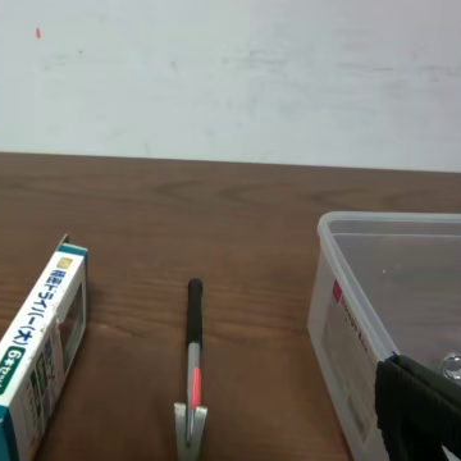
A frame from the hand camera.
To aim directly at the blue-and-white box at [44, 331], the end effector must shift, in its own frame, down.
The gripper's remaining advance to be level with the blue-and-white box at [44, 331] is 11 cm.
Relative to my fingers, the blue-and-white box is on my left.
